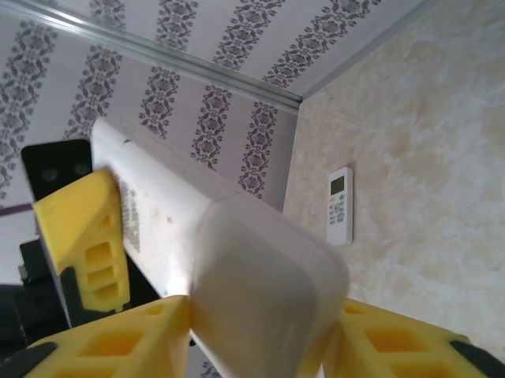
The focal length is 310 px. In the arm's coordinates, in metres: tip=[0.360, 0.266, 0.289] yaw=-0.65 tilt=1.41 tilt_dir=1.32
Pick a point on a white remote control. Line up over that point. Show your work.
White remote control: at (339, 208)
Spot straight below the gripper: (254, 309)
Gap right in the image: about -0.238 m, ignoring height (the point only appears right of the landing spot because of the viewpoint)
Gap up in the image: about 0.273 m
Image right, in the arm's axes = (cos(yaw), sin(yaw)) = (cos(-0.65), sin(-0.65)) = (0.796, -0.605)
Image up, in the arm's axes = (-sin(yaw), cos(yaw)) = (0.605, 0.796)
Move = gap right * image right + gap up * image up = -0.238 * (0.796, -0.605) + 0.273 * (0.605, 0.796) = (-0.024, 0.361) m
Goal = tip + move = (0.360, 0.266) + (-0.024, 0.361) = (0.336, 0.627) m
Distance to move = sqrt((-0.024)^2 + 0.361^2) = 0.362 m
Already lined up (within 0.02 m)? 0.362 >= 0.02, so no
